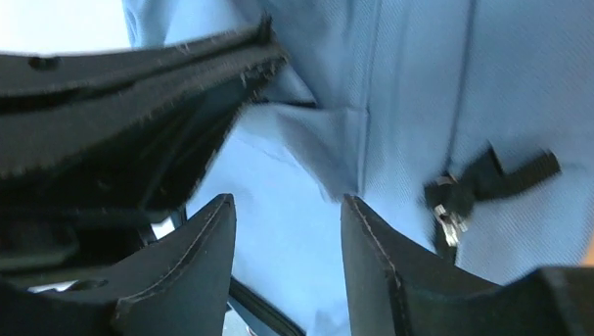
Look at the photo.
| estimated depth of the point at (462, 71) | 15.6 centimetres |
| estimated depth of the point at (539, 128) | 15.1 centimetres |
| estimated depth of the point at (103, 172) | 14.2 centimetres |
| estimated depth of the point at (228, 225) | 13.6 centimetres |
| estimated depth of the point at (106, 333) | 5.1 centimetres |
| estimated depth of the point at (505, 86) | 15.1 centimetres |
